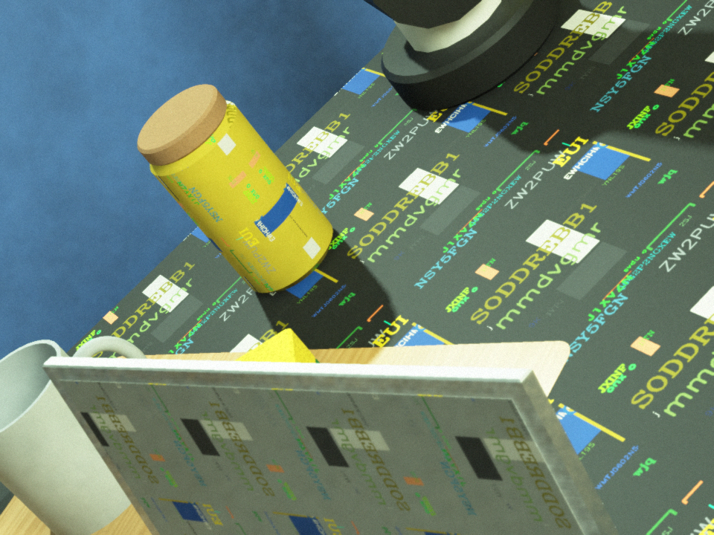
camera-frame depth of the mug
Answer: ~1.160 m
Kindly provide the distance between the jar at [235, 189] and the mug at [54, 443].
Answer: ~0.209 m
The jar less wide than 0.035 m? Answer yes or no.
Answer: No
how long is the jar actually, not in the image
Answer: ~0.153 m
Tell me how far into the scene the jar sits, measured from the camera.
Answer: ~1.228 m
